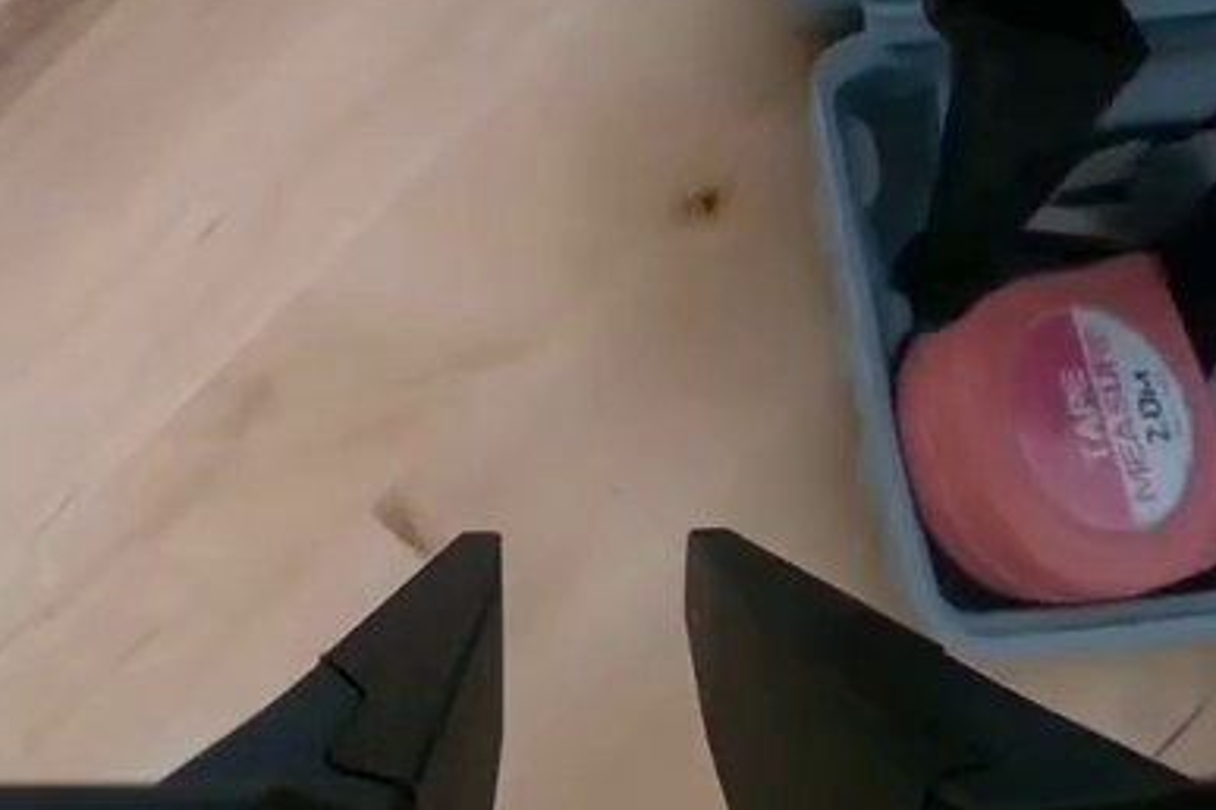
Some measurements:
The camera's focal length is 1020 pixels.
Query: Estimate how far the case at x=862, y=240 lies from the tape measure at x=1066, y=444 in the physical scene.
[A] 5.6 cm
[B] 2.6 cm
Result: A
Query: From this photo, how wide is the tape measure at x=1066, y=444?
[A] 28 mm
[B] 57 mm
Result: B
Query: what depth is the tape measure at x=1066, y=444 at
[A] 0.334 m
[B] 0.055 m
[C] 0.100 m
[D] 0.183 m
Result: D
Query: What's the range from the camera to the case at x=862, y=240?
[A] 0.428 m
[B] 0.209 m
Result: B
